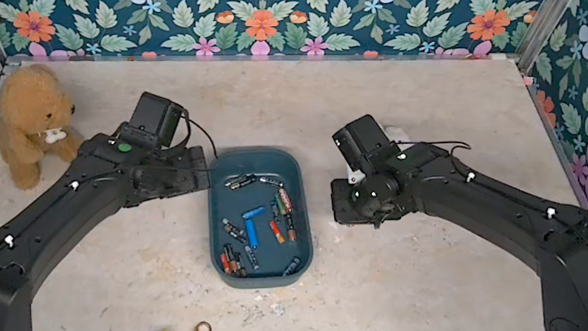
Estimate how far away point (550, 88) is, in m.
1.18
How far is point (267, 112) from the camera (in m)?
1.14
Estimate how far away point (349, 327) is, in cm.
86.7
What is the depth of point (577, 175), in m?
1.09
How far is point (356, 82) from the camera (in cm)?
120.0
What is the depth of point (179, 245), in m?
0.95
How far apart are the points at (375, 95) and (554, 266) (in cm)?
72.3
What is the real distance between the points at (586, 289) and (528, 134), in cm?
71.8
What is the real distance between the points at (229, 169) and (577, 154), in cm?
69.3
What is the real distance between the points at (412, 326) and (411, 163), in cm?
35.2
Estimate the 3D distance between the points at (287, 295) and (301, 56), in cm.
56.0
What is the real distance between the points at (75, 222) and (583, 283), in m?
0.53
